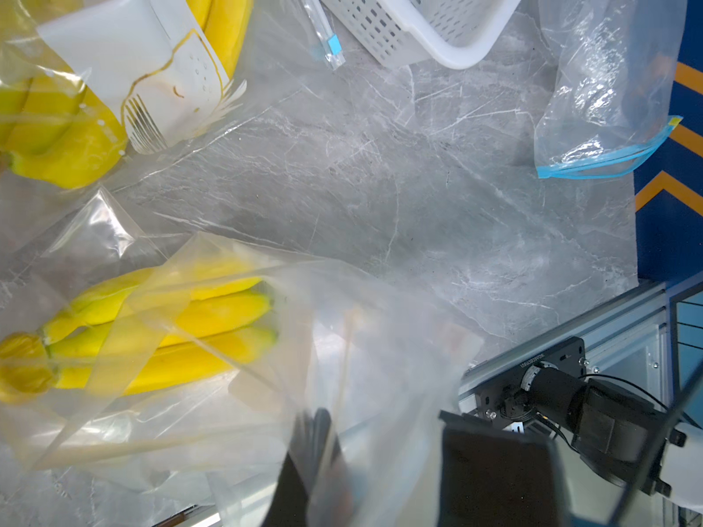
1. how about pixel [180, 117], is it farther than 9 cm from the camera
yes
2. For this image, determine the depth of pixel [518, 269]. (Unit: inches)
around 17.2 in
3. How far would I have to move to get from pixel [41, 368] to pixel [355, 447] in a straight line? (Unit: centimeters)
around 24.9 cm
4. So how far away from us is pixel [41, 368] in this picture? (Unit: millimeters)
around 187 mm
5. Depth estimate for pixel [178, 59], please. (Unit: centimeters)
around 14.7 cm
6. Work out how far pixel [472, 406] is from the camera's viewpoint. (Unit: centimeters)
around 43.4 cm
